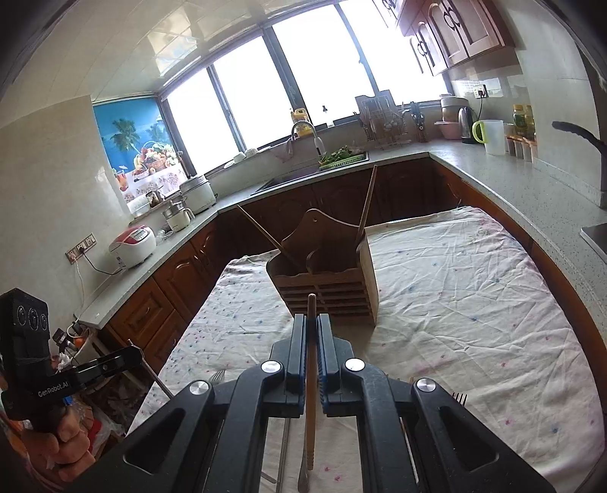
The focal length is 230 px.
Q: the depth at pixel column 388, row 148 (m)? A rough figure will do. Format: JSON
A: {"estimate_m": 1.4}
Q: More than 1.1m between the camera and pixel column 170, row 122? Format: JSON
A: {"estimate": true}
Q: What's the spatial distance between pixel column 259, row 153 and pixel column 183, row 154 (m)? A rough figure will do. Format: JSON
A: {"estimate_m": 1.0}
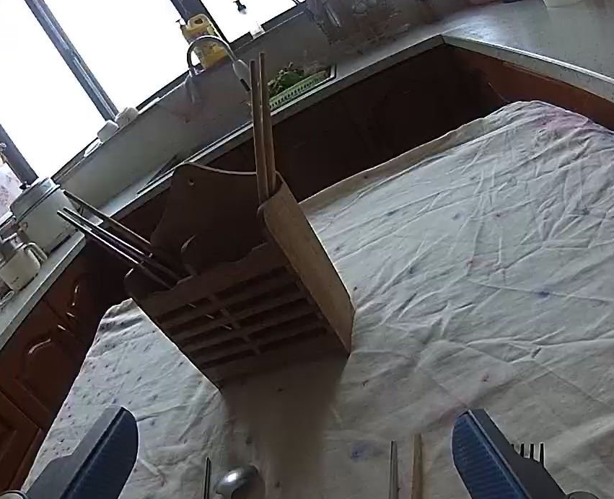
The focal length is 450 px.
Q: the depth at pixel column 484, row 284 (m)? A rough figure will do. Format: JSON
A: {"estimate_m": 0.3}
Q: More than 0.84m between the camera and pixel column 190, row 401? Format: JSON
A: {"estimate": false}
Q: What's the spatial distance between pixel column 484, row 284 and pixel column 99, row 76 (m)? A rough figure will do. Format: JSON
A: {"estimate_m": 2.2}
